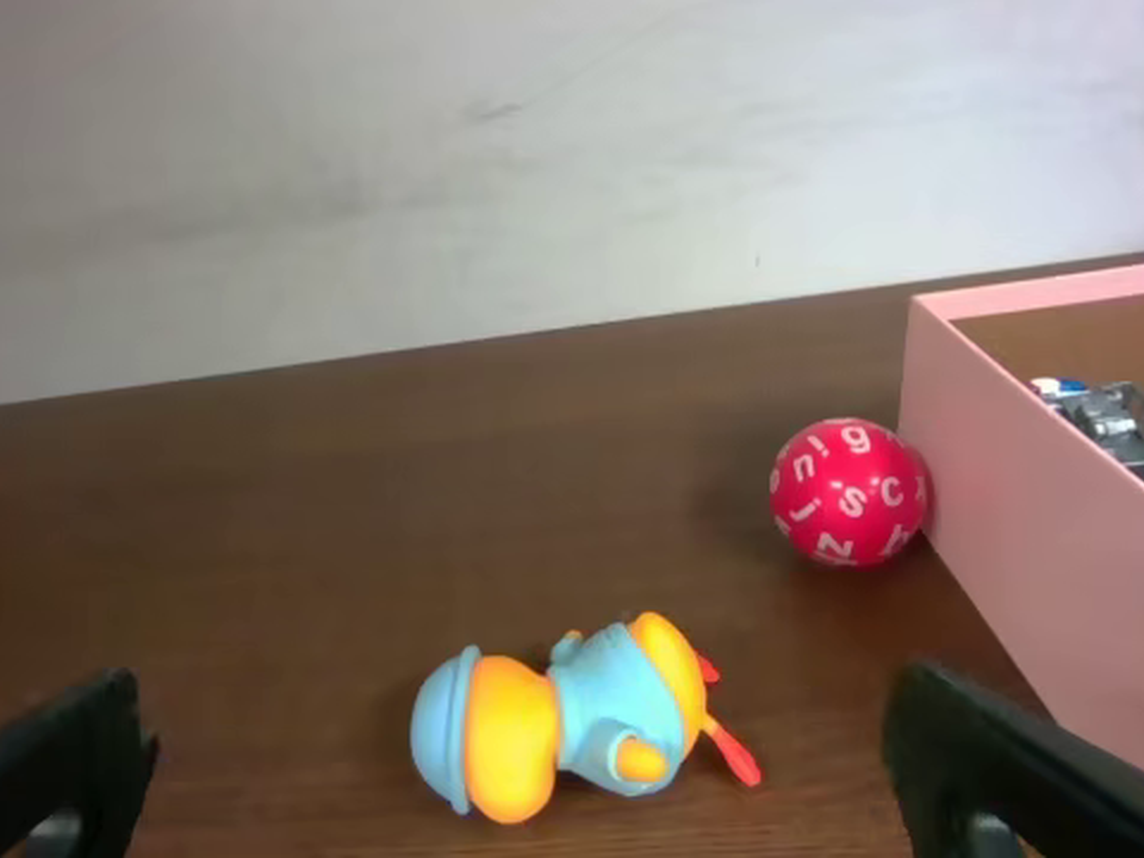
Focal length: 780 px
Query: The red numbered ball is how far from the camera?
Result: 12.5 inches
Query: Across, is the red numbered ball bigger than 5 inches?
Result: no
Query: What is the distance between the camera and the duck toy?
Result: 9.8 inches
